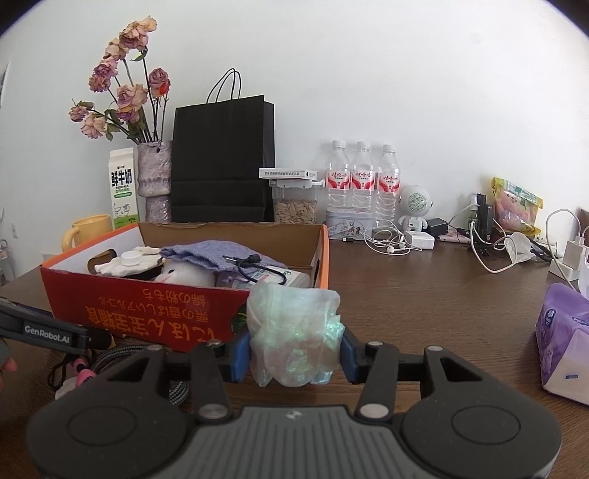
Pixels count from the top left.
**Need depth of the black paper bag seen at (225, 162) from the camera.**
58.7 centimeters

**Width across the iridescent plastic bag seen at (295, 332), please.**
4.2 centimeters

**At what distance from the camera does the red cardboard box appear?**
20.7 centimeters

